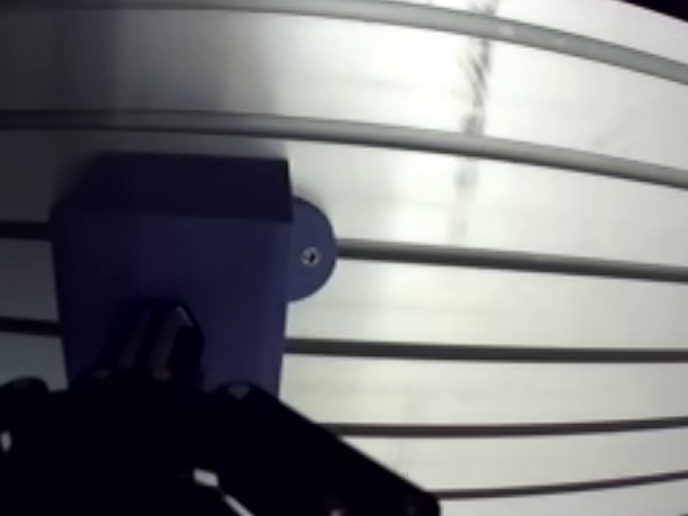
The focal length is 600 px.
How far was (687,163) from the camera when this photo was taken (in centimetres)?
25.5

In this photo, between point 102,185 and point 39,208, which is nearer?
point 102,185

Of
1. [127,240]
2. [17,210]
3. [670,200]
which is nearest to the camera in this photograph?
[127,240]

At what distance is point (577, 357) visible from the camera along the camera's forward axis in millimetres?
299

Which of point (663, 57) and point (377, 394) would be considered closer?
point (663, 57)

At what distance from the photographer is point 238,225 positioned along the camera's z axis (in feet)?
0.568

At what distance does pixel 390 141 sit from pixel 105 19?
0.123 meters

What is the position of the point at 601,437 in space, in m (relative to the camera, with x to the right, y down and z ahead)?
(0.157, 0.105, 0.325)

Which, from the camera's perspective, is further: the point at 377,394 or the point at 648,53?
the point at 377,394

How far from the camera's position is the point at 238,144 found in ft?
0.759

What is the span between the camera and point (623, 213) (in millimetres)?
263

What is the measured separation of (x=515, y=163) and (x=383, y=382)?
4.75 inches

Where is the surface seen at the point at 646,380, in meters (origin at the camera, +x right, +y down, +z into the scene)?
(0.177, 0.068, 0.310)

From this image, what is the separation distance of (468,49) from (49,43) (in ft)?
0.541

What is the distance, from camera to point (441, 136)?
0.244 m

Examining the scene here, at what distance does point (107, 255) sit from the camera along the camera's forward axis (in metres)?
0.170

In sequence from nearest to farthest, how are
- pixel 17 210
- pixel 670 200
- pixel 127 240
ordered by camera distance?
pixel 127 240
pixel 17 210
pixel 670 200

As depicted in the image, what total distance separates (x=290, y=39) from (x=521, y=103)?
0.320 ft

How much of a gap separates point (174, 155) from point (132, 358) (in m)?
0.108

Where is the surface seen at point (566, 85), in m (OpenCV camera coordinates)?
(0.096, -0.073, 0.235)

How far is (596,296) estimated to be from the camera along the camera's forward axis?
28.0cm

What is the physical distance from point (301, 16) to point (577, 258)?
16.9 centimetres

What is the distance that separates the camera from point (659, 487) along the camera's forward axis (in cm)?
35.6
